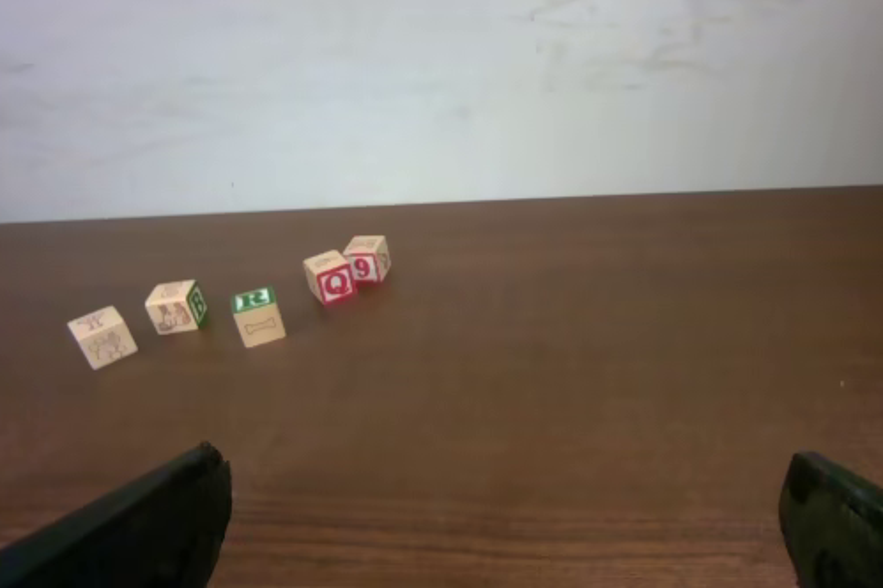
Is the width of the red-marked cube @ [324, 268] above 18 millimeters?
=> Yes
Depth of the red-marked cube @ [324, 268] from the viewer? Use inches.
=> 18.0
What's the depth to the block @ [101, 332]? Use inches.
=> 16.0
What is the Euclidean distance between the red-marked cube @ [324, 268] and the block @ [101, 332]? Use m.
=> 0.159
